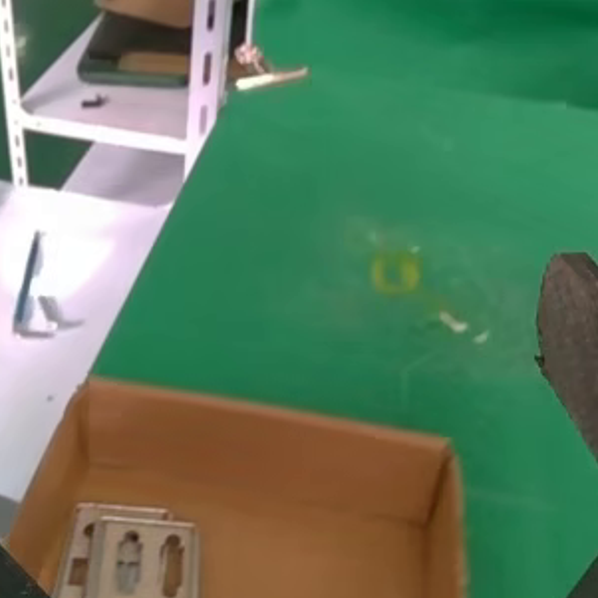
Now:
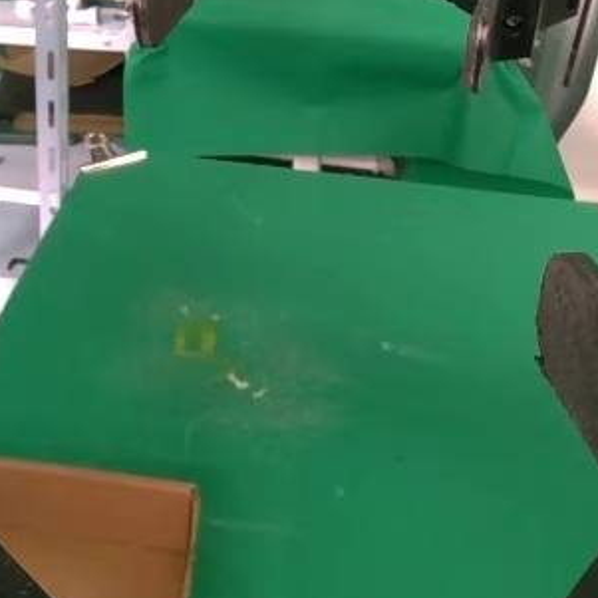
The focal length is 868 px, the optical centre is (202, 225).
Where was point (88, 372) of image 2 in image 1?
[272, 303]
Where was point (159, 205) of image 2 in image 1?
[330, 125]
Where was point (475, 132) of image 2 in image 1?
out of view
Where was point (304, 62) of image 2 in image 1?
out of view
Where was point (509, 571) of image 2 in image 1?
out of view
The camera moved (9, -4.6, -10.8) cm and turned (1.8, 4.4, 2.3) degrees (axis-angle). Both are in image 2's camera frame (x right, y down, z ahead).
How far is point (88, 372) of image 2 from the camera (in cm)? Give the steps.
In image 1: (272, 303)
Lens distortion: small
With the camera's turn undone = (272, 303) rotated by (-1.8, -4.4, -2.3) degrees = (209, 329)
Parallax in x = 209 − 88 = 121 px
Pixels from centre = 209 − 202 = 7 px
Depth = (focal length × move right − pixels from centre × move ahead) / parallax = (868 × 9 − 7 × (-10.8)) / 121 = (7812 − (-75.6)) / 121 = 7887.6 / 121 = 65.2 cm
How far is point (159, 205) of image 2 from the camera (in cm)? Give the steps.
In image 1: (330, 125)
Lens distortion: small
With the camera's turn undone = (330, 125) rotated by (-1.8, -4.4, -2.3) degrees = (259, 150)
Parallax in x = 259 − 159 = 100 px
Pixels from centre = 259 − 202 = 57 px
Depth = (focal length × move right − pixels from centre × move ahead) / parallax = (868 × 9 − 57 × (-10.8)) / 100 = (7812 − (-615.6)) / 100 = 8427.6 / 100 = 84.3 cm
